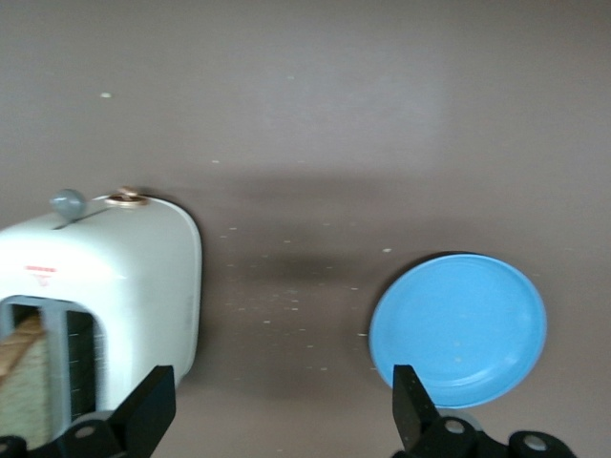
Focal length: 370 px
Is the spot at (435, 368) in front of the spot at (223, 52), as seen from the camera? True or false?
false
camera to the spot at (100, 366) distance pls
28.9 cm
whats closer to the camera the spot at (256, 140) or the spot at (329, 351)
the spot at (256, 140)
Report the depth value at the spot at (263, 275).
43.7 cm
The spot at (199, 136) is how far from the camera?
40.0 cm
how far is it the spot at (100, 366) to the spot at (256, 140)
25.7 cm
